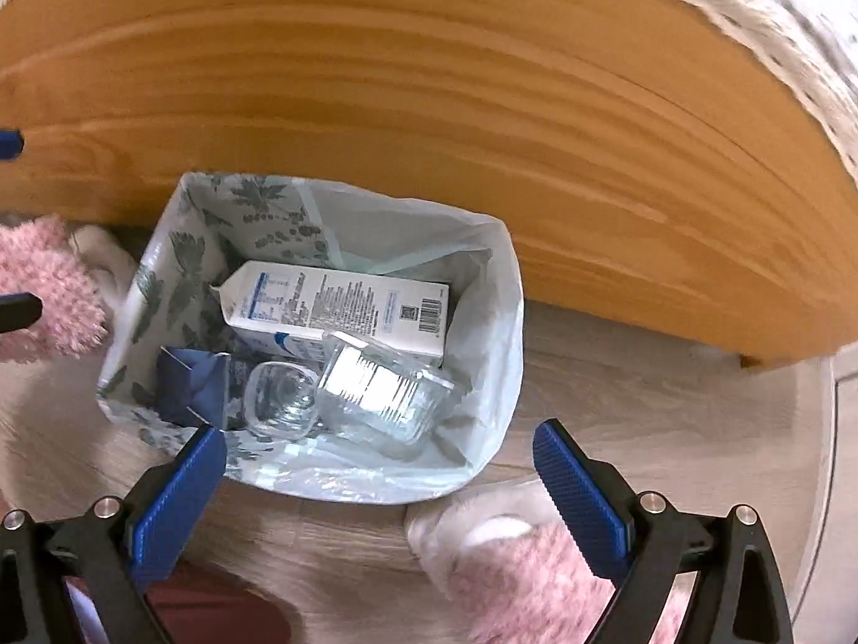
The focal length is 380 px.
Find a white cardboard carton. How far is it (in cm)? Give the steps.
Location: (281, 306)
Edges: (220, 302), (445, 329)
Apparent span = √((445 − 220)² + (329 − 302)²) = 227 px
Actual span ≈ 20.9 cm
Depth = focal length × actual span ÷ apparent span = 380 × 20.9 ÷ 227 = 35.0 cm
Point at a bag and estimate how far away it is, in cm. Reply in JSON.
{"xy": [219, 222], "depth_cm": 30.5}
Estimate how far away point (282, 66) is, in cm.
16.0
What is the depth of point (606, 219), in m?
0.221
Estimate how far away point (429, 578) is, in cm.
35.2
